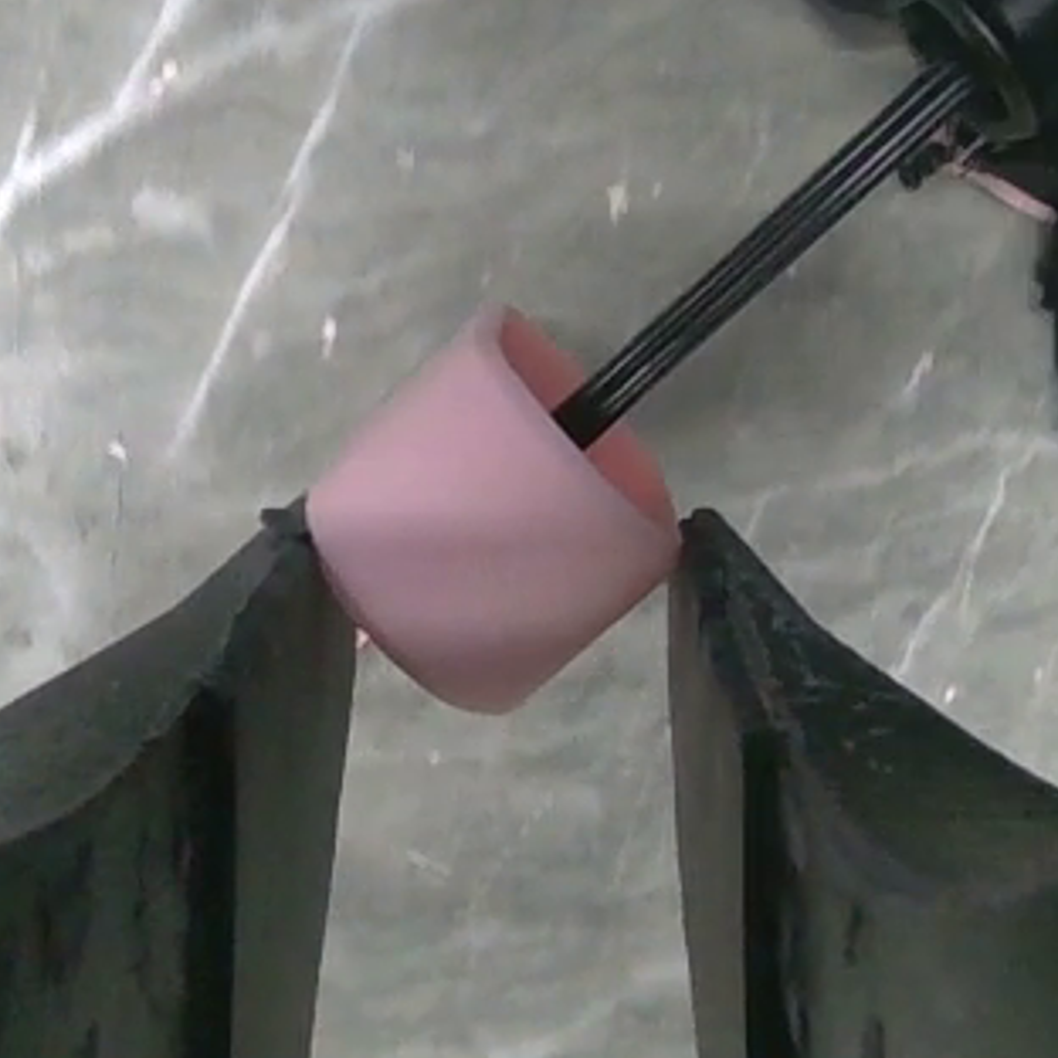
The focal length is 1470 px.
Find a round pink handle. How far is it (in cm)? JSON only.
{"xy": [496, 537], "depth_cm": 13.2}
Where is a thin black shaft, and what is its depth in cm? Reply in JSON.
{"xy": [937, 93], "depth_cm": 13.1}
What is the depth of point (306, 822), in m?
0.119
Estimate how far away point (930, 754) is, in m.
0.085
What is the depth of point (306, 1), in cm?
16.5
